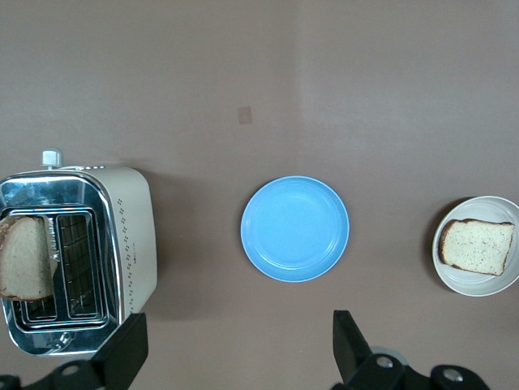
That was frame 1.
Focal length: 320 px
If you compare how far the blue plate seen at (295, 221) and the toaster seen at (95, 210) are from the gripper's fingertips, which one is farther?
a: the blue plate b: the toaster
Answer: a
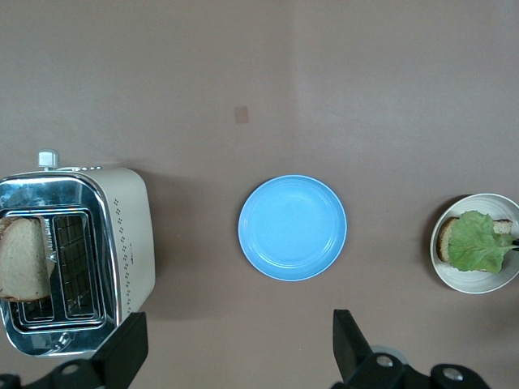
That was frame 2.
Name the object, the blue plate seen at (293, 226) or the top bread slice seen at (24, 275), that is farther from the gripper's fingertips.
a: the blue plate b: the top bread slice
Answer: a
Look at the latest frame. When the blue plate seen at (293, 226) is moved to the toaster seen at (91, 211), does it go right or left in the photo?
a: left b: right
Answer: a
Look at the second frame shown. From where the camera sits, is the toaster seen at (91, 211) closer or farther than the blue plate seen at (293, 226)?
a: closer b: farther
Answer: a
